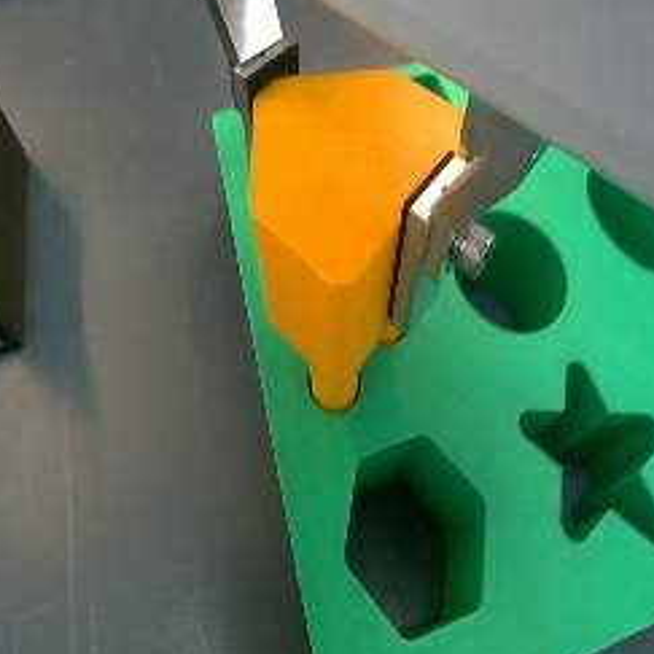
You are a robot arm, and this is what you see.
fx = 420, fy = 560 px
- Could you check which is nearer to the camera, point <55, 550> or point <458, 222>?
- point <458, 222>
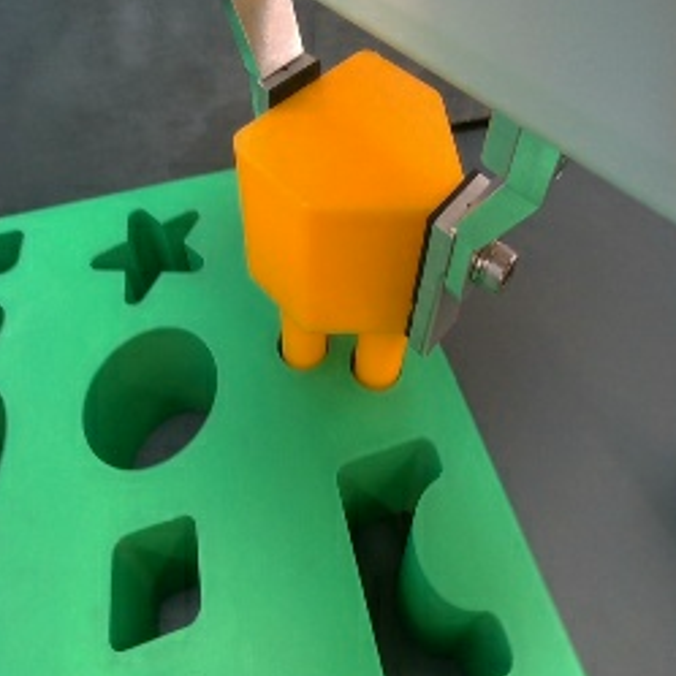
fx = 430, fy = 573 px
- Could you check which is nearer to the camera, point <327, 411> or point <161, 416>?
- point <327, 411>
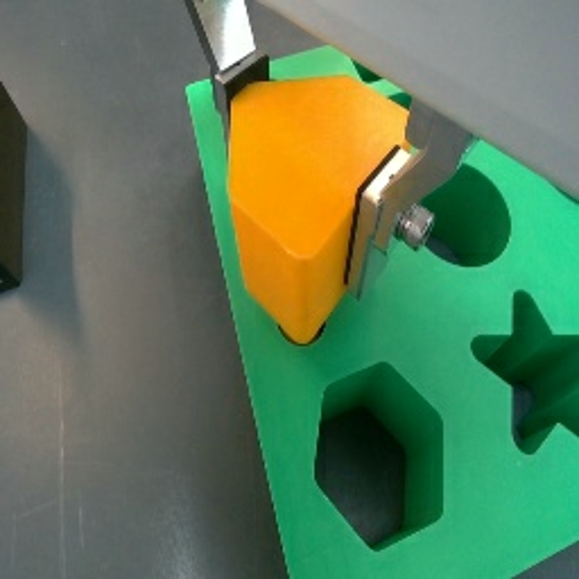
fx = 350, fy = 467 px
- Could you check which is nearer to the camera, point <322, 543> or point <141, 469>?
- point <322, 543>
